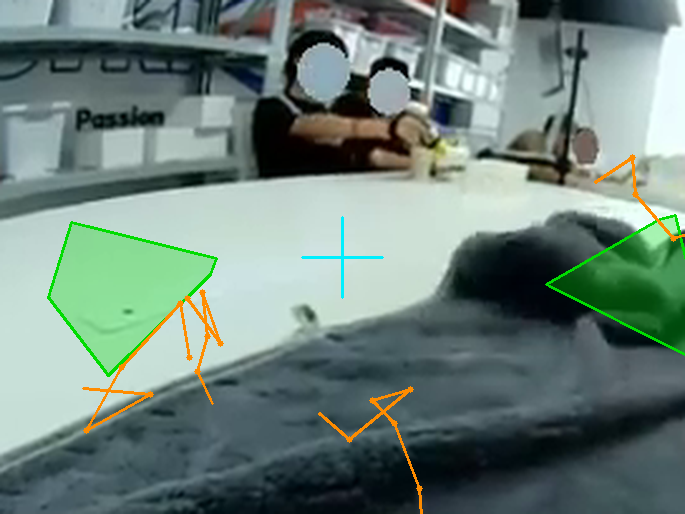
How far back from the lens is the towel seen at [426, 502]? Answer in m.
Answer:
0.18 metres
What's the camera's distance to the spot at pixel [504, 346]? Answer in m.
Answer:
0.34 metres
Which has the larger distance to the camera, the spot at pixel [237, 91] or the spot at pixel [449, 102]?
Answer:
The spot at pixel [449, 102]
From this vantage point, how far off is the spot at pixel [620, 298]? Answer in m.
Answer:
0.38 metres
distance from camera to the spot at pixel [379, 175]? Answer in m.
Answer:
1.64 metres
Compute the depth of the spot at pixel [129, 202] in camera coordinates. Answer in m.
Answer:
0.97 metres
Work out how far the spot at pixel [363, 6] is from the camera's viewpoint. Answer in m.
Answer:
3.71 metres
